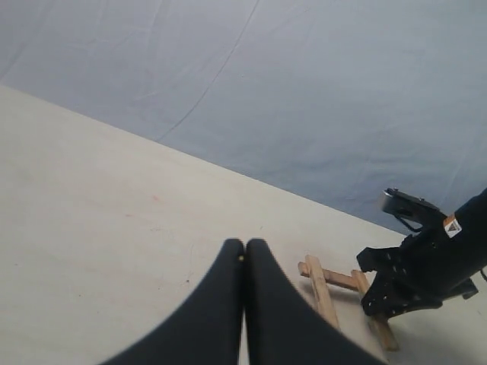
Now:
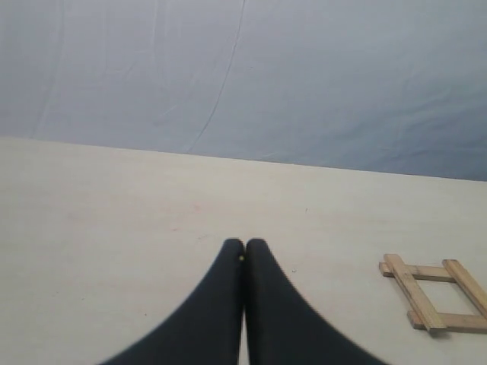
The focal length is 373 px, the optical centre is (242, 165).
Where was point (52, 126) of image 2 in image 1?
[23, 77]
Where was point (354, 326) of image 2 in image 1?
hidden
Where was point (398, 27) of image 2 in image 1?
[384, 81]
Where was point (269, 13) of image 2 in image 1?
[273, 31]
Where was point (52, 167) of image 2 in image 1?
[14, 119]
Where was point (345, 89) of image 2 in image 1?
[322, 123]
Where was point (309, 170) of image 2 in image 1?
[271, 190]
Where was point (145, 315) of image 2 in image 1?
[81, 295]
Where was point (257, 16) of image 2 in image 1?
[261, 31]
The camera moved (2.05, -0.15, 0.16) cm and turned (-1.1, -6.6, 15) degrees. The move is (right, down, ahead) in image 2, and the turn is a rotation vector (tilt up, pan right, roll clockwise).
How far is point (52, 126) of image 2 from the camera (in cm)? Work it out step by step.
Match in image 1: (23, 77)
Lens distortion: small
Without the rotation = (23, 77) rotated by (1.1, 6.6, -15) degrees = (61, 126)
Disparity in x = 61 - 52 = 9 px, too small to triangulate
Estimated depth ~ 78.3 cm
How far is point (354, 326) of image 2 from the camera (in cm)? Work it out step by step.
Match in image 1: hidden, so can't triangulate
Estimated depth ~ 37.3 cm
